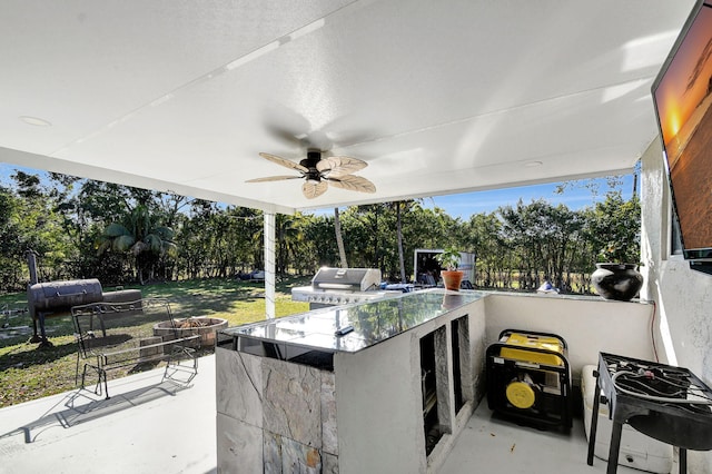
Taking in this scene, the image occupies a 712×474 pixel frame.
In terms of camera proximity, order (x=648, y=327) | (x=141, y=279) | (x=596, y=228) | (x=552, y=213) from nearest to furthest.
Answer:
(x=648, y=327)
(x=596, y=228)
(x=552, y=213)
(x=141, y=279)

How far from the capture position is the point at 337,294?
13.3 feet

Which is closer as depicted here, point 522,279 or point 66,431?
point 66,431

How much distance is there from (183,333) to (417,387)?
4153 millimetres

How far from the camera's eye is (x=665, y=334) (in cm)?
203

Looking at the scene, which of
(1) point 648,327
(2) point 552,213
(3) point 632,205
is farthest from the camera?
(2) point 552,213

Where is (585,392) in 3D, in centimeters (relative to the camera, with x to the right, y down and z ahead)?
(157, 106, 213)

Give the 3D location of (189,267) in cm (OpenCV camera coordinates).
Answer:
(-684, 126, 1284)

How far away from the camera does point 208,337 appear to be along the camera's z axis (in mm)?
4590

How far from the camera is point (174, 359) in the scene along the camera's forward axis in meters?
4.11

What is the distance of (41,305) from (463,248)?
376 inches

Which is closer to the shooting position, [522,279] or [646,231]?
[646,231]

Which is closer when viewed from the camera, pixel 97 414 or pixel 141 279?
pixel 97 414

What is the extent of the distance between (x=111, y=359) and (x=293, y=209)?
132 inches

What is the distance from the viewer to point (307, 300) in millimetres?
4219

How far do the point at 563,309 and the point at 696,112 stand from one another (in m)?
2.01

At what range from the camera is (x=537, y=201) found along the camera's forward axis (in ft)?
29.3

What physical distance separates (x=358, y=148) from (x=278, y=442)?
215 centimetres

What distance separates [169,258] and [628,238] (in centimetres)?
1366

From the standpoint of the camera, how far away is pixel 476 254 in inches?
376

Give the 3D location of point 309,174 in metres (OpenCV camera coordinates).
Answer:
(-0.40, -0.55, 2.73)

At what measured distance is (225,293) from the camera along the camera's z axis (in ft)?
37.4

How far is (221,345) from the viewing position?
4.78 ft
